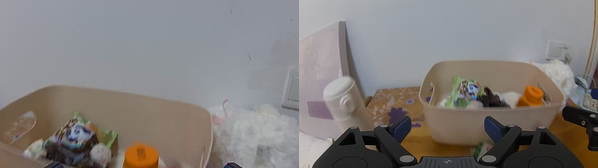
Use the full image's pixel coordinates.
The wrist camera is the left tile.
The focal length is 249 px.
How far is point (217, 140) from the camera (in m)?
0.350
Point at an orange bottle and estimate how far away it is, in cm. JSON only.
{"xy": [141, 161], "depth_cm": 24.5}
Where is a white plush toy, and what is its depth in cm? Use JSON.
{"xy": [258, 143], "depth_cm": 27.7}
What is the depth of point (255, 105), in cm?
46.2
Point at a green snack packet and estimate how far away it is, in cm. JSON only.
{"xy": [78, 136], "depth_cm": 36.0}
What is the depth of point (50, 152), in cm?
33.1
